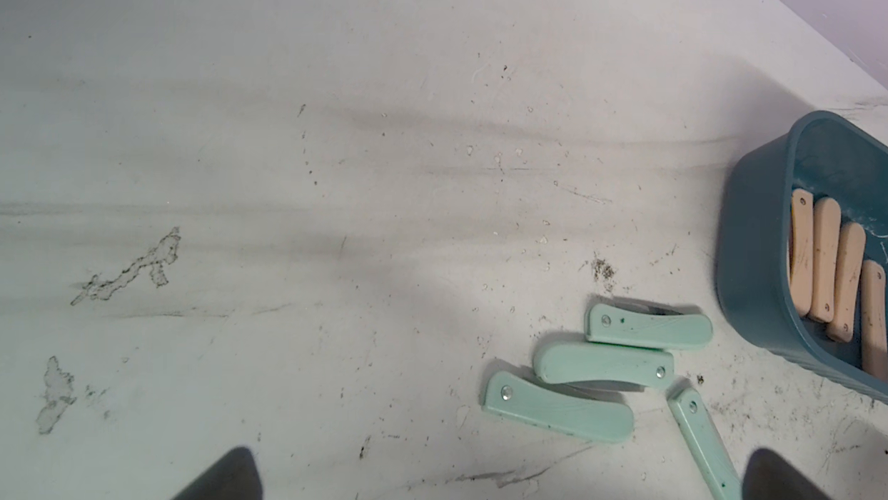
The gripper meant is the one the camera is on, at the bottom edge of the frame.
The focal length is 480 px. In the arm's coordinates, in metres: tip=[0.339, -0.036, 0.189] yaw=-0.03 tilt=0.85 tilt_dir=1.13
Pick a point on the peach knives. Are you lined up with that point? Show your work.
Peach knives: pixel (822, 265)
Spot straight below the gripper: (372, 406)
Offset right in the picture ~ 0.338 m
Offset up in the picture ~ 0.085 m
Picture right, in the arm's axes = (cos(yaw), sin(yaw)) = (cos(-0.03), sin(-0.03)) = (1.000, -0.030)
Picture up, in the arm's axes = (-sin(yaw), cos(yaw)) = (0.030, 1.000)
Move = offset right * picture right + offset up * picture up = 0.338 * (1.000, -0.030) + 0.085 * (0.030, 1.000) = (0.341, 0.075) m
Target = tip + move = (0.339, -0.036) + (0.341, 0.075) = (0.680, 0.039) m
Length of the move = sqrt(0.341**2 + 0.075**2) = 0.349 m
Lined up (within 0.02 m)? 0.349 >= 0.02, so no
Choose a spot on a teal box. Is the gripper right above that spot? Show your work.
Teal box: pixel (747, 265)
Spot straight below the gripper: (372, 406)
Offset right in the picture ~ 0.229 m
Offset up in the picture ~ 0.075 m
Picture right, in the arm's axes = (cos(yaw), sin(yaw)) = (cos(-0.03), sin(-0.03)) = (1.000, -0.030)
Picture up, in the arm's axes = (-sin(yaw), cos(yaw)) = (0.030, 1.000)
Move = offset right * picture right + offset up * picture up = 0.229 * (1.000, -0.030) + 0.075 * (0.030, 1.000) = (0.231, 0.068) m
Target = tip + move = (0.339, -0.036) + (0.231, 0.068) = (0.570, 0.032) m
Length of the move = sqrt(0.231**2 + 0.068**2) = 0.241 m
Lined up (within 0.02 m)? 0.241 >= 0.02, so no
